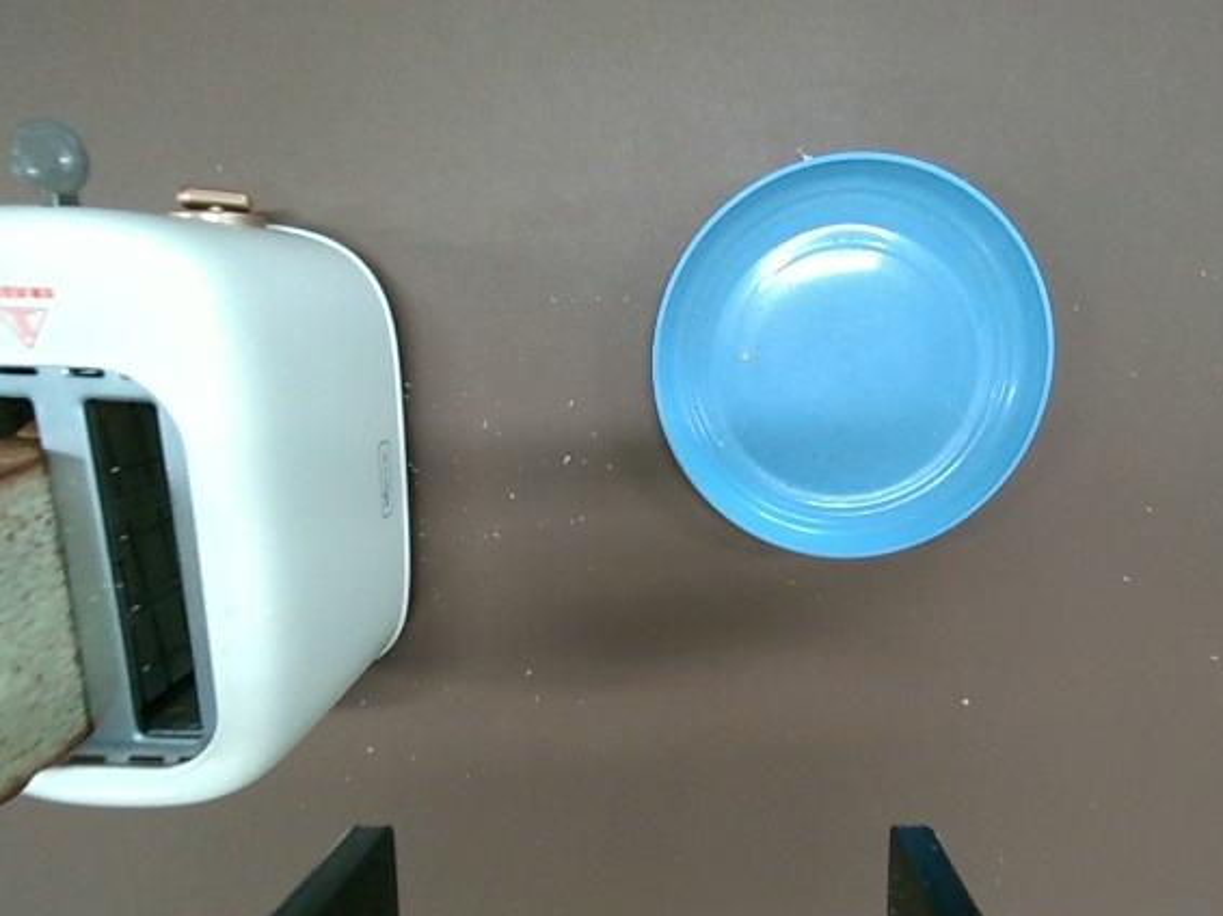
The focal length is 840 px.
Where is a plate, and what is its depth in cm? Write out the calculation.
Position in the image: (856, 340)
Edges: (853, 154), (853, 556)
Apparent size = 556 - 154 = 402 px
Real size ~ 19.7 cm
Distance from the camera = focal length * real size / apparent size = 840 * 19.7 / 402 = 41.2 cm
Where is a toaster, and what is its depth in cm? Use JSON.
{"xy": [199, 355], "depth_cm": 27.8}
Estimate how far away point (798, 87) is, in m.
0.40
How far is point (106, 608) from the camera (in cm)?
30.4
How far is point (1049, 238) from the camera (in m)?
0.42
